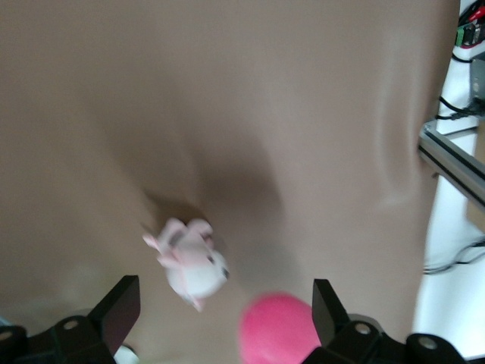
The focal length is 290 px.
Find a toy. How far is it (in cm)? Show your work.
Location: (195, 269)
Endpoints: (166, 275), (213, 248)
Size in the image = sqrt((213 - 166)^2 + (275 - 248)^2) = 54 px
Actual size ≈ 10.3 cm
Depth = focal length * actual size / size in the image = 290 * 10.3 / 54 = 55.3 cm
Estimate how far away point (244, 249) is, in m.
0.721
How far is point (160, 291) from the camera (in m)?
0.808
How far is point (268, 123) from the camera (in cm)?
52.1
